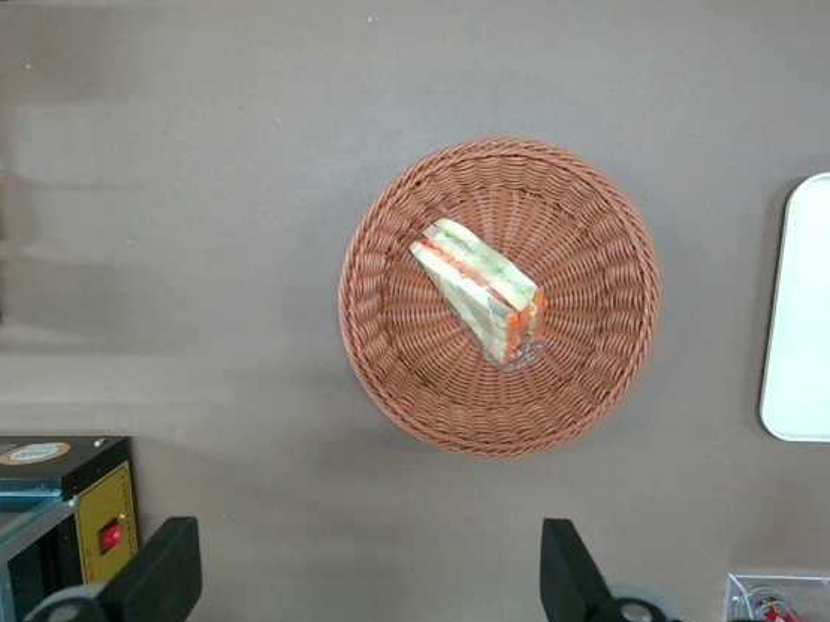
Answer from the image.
Prompt: how much do we translate the arm in the plane at right angles to the fingers to target the sandwich
(Unit: millimeters)
Response: Right by 63 millimetres, then up by 44 millimetres.

Prompt: How far do I shift left or right to line up with the reddish-brown wicker basket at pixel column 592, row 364 in millimeters?
Response: Right by 187 millimetres.

Prompt: How much further along its pointing direction must the tool tip go to reach the level of the reddish-brown wicker basket in millimeters?
Response: 407 millimetres.

Prompt: 200 millimetres forward along the gripper axis — would that still leave it short of the sandwich? True or false?
Response: True.

